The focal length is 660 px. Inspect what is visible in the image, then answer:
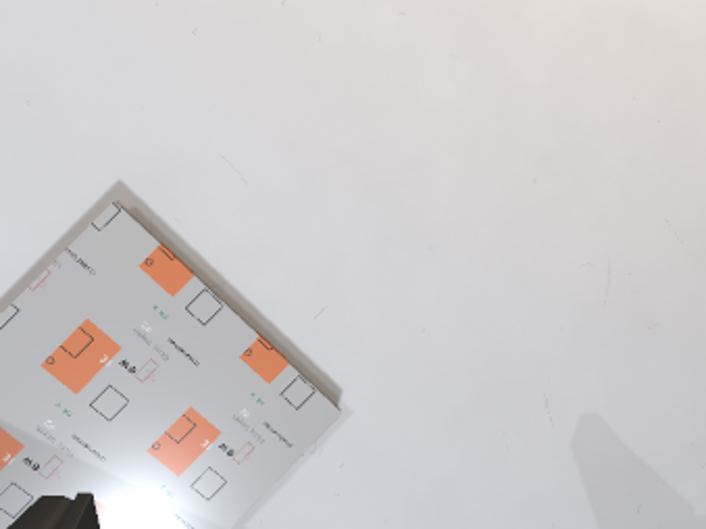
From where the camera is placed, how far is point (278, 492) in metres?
0.389

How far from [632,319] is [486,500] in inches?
5.96

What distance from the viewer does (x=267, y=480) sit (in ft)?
1.217

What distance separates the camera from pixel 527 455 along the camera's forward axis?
1.396 feet

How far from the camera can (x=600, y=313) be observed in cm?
42.5

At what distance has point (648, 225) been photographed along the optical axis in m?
0.426

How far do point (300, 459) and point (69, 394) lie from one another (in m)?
0.135

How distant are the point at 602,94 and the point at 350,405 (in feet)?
0.788

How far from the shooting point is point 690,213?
432mm

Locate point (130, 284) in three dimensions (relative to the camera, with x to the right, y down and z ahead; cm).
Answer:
(-11.5, 1.0, 34.2)

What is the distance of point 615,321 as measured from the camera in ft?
1.406

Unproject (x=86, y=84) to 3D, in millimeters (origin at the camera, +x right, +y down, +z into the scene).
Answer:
(-134, -90, 342)

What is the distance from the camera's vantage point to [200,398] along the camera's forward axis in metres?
0.357
